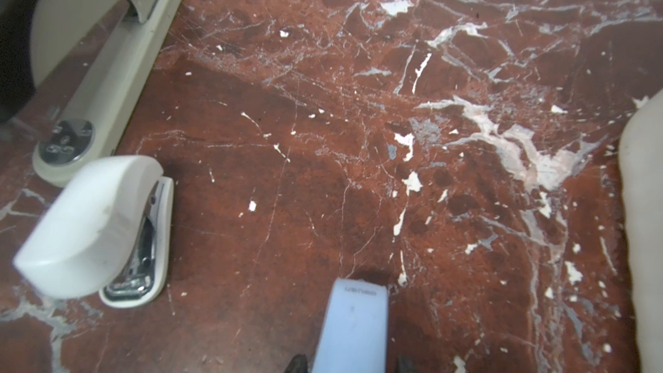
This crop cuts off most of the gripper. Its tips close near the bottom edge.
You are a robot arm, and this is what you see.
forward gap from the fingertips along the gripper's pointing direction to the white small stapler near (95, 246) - 2.0 cm
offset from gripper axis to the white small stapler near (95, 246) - left 9.3 cm, up 3.8 cm
